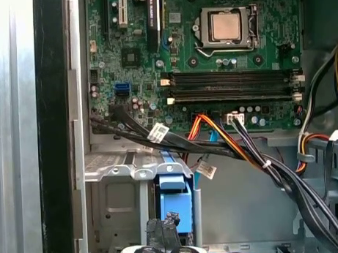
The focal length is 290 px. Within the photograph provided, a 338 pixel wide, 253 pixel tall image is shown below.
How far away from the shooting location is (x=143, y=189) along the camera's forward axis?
7.78 inches

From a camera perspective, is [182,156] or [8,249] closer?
[182,156]

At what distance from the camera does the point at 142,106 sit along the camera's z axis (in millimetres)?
329

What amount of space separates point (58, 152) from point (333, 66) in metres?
0.328

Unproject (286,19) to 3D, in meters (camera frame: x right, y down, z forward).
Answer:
(0.135, -0.124, 0.342)

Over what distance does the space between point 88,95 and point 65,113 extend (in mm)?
156

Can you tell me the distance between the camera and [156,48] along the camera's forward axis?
27.7 cm

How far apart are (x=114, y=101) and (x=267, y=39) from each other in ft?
0.622

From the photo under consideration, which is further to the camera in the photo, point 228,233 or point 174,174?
point 228,233

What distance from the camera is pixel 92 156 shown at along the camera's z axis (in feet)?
0.960

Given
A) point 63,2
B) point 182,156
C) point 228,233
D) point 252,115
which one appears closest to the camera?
point 63,2

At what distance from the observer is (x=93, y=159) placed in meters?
0.268

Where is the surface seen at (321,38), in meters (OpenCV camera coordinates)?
(0.164, -0.095, 0.322)

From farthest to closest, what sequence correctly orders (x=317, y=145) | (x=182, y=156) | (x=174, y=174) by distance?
(x=317, y=145) → (x=182, y=156) → (x=174, y=174)

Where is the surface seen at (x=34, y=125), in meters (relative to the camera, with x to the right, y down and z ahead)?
(-0.162, -0.001, 0.338)

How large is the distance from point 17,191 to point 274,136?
1.043 feet

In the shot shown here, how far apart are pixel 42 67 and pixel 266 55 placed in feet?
0.856

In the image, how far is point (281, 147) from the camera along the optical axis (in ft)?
1.178

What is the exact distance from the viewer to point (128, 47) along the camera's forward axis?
326mm

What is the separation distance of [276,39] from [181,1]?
0.118m

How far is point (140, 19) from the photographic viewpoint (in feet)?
1.070

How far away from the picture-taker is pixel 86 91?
0.315 meters
